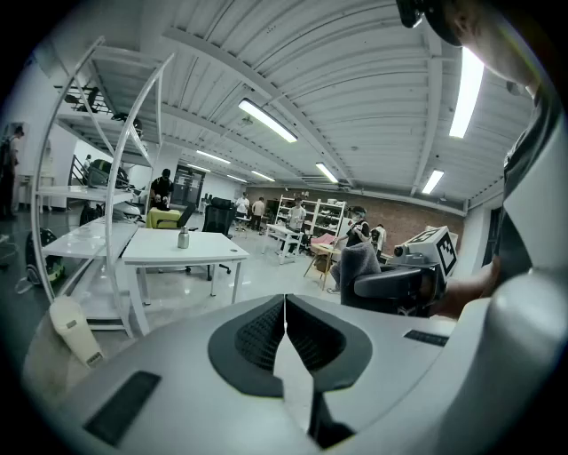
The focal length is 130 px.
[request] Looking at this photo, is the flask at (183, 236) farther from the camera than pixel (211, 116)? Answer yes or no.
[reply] No.
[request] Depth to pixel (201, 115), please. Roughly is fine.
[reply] Roughly 222 cm.
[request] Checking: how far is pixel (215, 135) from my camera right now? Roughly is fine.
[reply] I'd estimate 320 cm.
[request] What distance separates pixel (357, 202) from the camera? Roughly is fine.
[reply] The camera is 436 cm from pixel (357, 202).
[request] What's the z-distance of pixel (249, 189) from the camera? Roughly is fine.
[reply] About 669 cm.
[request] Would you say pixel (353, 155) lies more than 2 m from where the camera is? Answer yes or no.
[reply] Yes.
